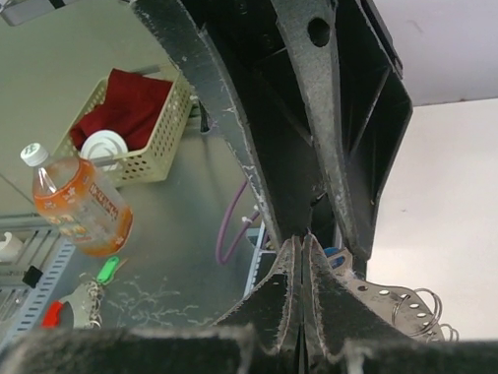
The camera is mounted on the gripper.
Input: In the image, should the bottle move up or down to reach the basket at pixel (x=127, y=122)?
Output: Up
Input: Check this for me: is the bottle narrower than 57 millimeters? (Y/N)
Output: N
